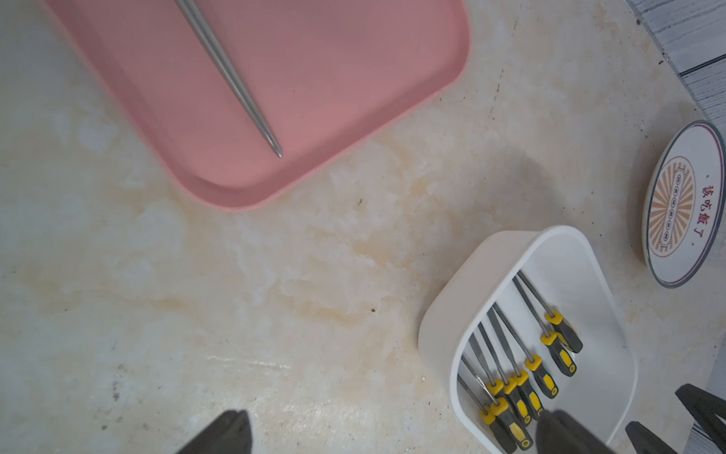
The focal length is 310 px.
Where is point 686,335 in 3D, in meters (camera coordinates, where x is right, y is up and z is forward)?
(0.526, -0.164, 0.464)

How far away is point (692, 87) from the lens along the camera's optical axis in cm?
37.4

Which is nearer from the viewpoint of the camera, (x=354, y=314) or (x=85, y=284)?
(x=85, y=284)

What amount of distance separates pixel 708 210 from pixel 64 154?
26.54 inches

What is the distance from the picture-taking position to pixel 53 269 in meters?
0.166

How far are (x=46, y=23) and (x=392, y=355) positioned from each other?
0.887ft

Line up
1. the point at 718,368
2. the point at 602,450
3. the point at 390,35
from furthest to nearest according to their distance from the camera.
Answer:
the point at 718,368
the point at 390,35
the point at 602,450

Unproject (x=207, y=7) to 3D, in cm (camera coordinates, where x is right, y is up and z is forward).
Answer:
(-8.3, 11.0, 17.6)

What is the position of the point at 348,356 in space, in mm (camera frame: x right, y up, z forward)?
(-10, -94, 236)

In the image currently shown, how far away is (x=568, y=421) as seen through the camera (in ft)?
0.244

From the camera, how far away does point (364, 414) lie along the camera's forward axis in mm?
248

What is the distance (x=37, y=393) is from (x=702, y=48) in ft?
2.112

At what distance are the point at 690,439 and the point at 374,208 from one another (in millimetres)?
777

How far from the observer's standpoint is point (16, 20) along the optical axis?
152mm

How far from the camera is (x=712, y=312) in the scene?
1.620ft

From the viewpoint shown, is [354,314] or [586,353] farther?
[586,353]

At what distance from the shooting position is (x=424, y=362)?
0.249 meters

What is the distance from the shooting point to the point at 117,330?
0.179 metres

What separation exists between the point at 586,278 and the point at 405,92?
21.9 cm

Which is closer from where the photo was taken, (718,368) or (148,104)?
(148,104)

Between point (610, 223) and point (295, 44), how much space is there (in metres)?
0.375

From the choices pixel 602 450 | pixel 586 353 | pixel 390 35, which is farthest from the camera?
pixel 586 353

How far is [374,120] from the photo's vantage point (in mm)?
215
